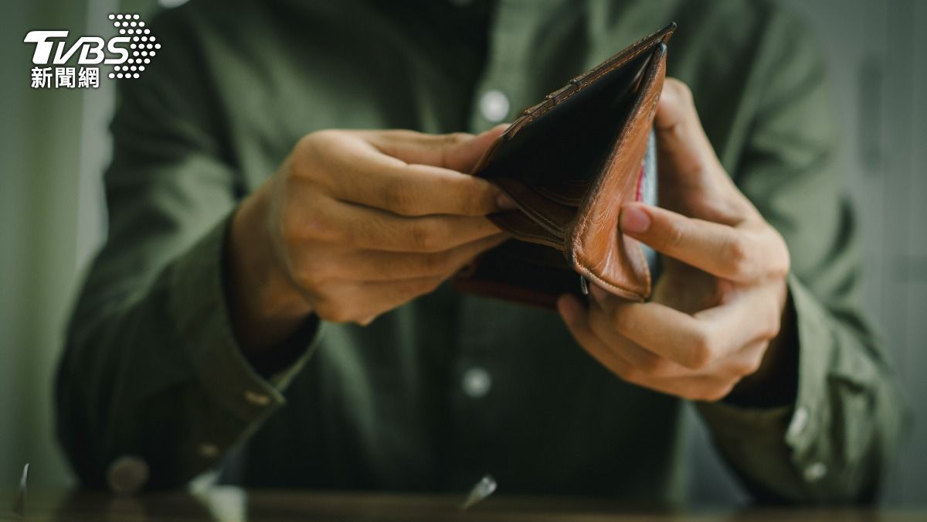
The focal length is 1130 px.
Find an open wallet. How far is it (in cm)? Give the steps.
Position in the image: (574, 185)
Endpoints: (521, 301), (674, 23)
Size in pixels = sqrt((674 - 521)^2 + (301 - 23)^2) = 317 px
Real size: about 14.3 cm
Distance from the camera = focal length * real size / size in pixels = 1130 * 14.3 / 317 = 51.0 cm
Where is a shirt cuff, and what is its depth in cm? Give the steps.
Position in the image: (787, 420)
Endpoints: (761, 474), (824, 310)
Size in pixels = sqrt((824 - 761)^2 + (474 - 310)^2) = 176 px
Real size: about 10.9 cm
Distance from the camera = focal length * real size / size in pixels = 1130 * 10.9 / 176 = 70.0 cm
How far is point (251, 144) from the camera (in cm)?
74.4
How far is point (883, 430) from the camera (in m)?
0.786
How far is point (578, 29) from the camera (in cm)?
72.0
